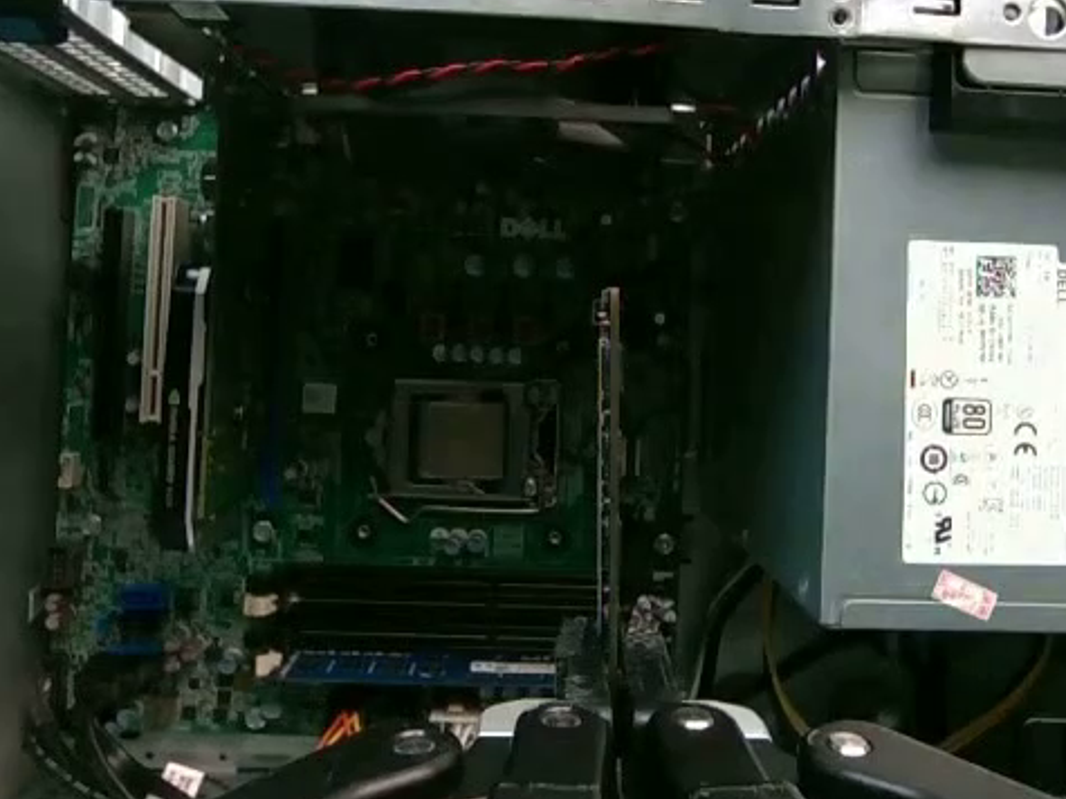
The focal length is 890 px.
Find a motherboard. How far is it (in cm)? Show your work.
Pixel: (348, 476)
Endpoints: (65, 409), (692, 451)
Apparent span = √((692 - 65)² + (451 - 409)²) = 628 px
Actual span ≈ 24.7 cm
Distance = focal length · actual span / apparent span = 890 · 24.7 / 628 = 35.0 cm
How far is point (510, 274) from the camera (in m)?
0.354
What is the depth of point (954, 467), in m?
0.214
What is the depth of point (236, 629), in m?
0.345
